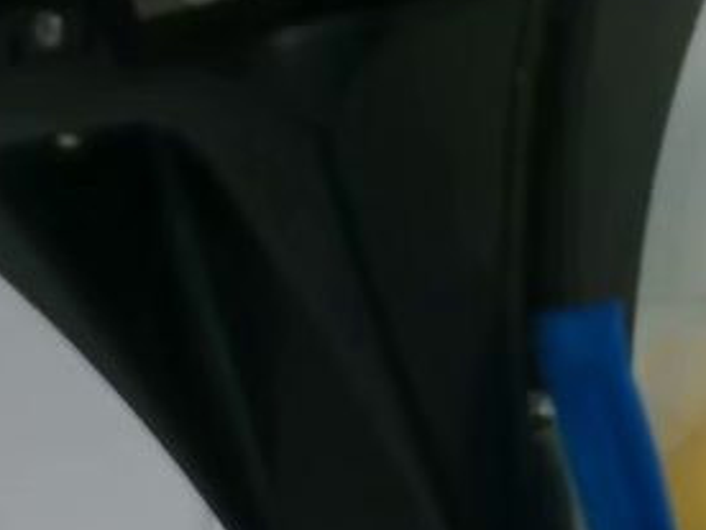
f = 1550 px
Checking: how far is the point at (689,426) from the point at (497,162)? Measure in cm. 11.1 centimeters
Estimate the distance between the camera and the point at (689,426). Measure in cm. 20.3 centimeters
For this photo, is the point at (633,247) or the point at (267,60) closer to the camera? the point at (267,60)
